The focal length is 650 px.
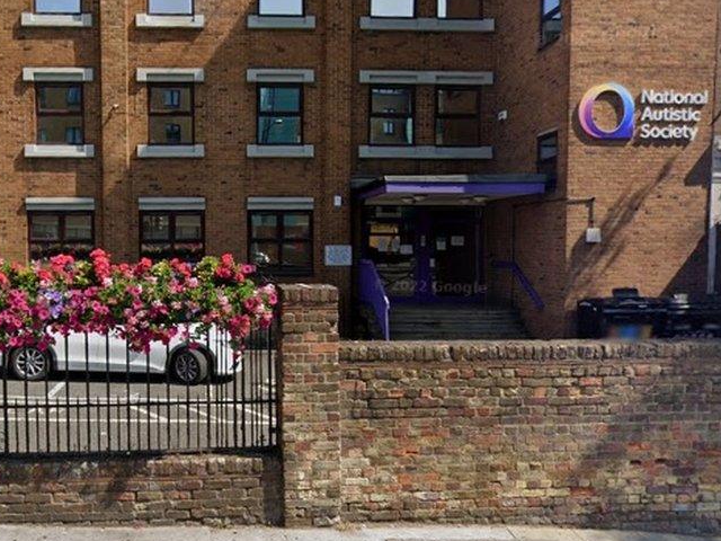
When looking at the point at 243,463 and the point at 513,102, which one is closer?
the point at 243,463

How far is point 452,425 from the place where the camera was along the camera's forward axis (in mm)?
5627

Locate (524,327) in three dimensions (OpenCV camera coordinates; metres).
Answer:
(3.54, 1.23, 14.12)

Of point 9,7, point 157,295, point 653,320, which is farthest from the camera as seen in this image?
point 9,7

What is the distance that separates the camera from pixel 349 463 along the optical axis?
5539 millimetres

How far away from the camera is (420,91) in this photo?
1599cm

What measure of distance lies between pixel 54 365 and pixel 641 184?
10.6 metres

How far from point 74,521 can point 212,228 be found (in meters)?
10.7

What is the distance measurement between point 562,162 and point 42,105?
466 inches

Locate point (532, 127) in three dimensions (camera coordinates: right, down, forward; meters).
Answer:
(3.68, -3.05, 14.00)

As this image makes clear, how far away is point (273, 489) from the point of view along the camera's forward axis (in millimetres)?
5492

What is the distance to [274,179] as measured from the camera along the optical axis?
51.2 ft

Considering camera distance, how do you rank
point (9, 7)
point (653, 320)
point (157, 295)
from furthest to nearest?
1. point (9, 7)
2. point (653, 320)
3. point (157, 295)

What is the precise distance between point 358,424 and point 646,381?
2555 millimetres

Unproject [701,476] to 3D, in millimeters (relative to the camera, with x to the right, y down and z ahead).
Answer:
(3060, 1847, 5895)

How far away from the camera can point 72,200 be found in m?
15.2

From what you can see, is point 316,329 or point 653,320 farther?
point 653,320

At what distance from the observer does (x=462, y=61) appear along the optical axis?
15.9 metres

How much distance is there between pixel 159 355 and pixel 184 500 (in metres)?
5.50

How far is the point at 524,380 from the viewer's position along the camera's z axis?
5.65m

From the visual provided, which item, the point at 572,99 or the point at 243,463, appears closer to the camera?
the point at 243,463

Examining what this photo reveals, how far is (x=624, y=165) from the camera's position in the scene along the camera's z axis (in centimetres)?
1238

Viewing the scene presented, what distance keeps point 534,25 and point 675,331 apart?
694 cm
